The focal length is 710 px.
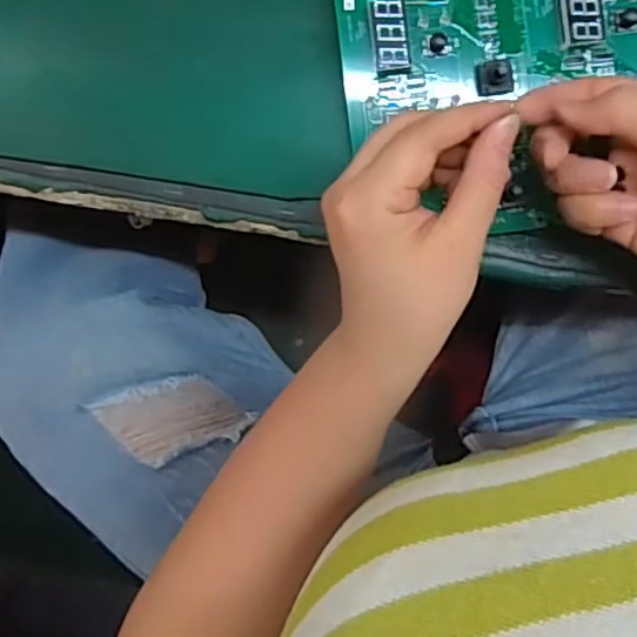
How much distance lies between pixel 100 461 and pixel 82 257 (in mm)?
184

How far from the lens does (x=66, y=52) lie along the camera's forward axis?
40.0cm

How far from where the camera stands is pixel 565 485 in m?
0.273

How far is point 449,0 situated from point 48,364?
1.088ft

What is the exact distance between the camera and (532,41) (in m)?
0.362

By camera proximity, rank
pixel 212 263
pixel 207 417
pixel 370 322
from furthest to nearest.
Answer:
pixel 212 263 → pixel 207 417 → pixel 370 322

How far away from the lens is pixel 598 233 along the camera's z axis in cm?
33.6

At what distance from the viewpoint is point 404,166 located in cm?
29.0

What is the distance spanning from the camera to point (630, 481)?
0.871 ft

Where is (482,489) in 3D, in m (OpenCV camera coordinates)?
(0.063, 0.062, 0.284)

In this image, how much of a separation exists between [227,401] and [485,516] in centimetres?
25.3

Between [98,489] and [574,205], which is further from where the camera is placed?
[98,489]

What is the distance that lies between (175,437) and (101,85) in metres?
0.227

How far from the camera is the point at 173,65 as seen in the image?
0.401 m

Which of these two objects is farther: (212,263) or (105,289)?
(212,263)

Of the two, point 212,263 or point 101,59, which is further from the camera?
point 212,263

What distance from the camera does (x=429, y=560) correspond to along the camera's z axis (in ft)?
0.881

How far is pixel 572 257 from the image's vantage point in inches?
15.48

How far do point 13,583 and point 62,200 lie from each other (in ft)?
2.958

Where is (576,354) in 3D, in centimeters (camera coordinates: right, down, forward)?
(20.8, 2.4, 58.1)

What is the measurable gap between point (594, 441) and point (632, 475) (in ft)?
0.072

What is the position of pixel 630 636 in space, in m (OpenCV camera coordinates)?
(0.091, 0.090, 0.224)

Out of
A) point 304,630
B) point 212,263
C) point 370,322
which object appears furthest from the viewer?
point 212,263
